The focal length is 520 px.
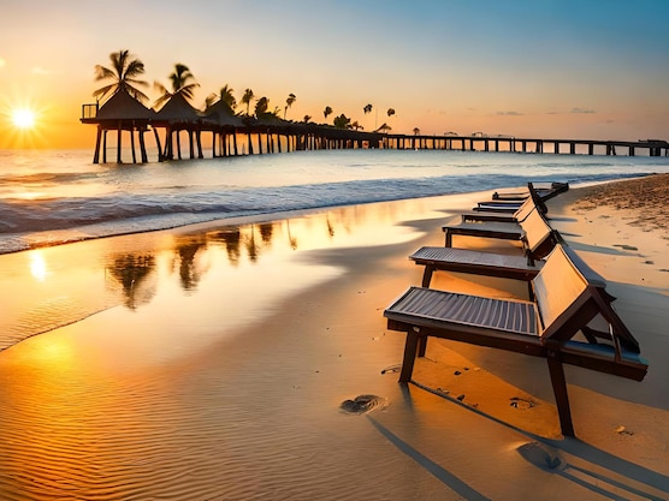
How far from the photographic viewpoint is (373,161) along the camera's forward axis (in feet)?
239

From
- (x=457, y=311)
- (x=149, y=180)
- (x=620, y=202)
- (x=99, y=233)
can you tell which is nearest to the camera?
(x=457, y=311)

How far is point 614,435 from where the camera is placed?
2872mm

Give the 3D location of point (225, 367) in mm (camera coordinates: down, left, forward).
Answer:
(881, 823, 3924)

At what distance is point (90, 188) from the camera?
1148 inches

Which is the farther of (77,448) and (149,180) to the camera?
(149,180)

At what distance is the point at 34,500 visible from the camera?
7.89ft

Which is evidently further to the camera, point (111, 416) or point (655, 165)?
point (655, 165)

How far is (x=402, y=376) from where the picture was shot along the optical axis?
3547 mm

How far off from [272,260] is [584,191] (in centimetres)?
1444

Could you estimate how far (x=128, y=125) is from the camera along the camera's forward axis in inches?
1985

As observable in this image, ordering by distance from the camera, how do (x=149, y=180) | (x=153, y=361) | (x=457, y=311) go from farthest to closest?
1. (x=149, y=180)
2. (x=153, y=361)
3. (x=457, y=311)

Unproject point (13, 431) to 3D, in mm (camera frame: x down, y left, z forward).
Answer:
(1051, 1856, 2992)

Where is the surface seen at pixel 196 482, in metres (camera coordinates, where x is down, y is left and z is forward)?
(1.12, 0.67, 2.51)

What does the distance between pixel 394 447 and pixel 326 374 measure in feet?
3.49

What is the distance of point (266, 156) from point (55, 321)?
249ft

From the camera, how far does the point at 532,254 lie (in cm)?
494

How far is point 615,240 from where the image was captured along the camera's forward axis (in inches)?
340

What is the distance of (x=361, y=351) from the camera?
4.19 m

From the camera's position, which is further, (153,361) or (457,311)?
(153,361)

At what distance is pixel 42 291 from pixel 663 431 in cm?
641

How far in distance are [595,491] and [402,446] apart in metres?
0.92

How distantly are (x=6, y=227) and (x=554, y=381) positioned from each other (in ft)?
41.7
